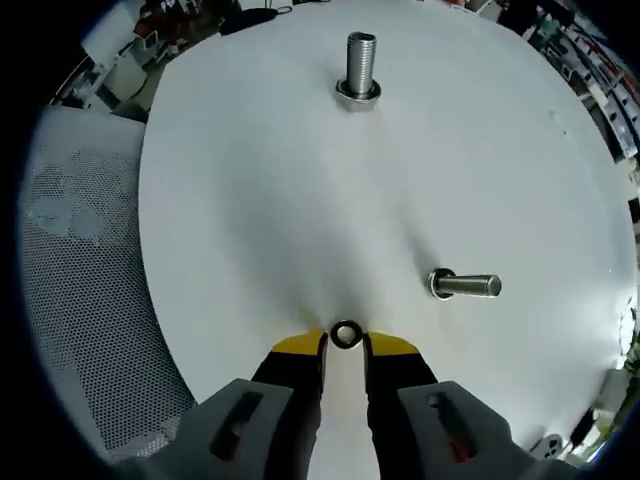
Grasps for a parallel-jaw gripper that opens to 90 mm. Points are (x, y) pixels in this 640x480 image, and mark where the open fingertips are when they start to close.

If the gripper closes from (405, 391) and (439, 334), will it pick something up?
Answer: No

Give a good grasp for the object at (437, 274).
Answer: [[449, 238], [468, 326]]

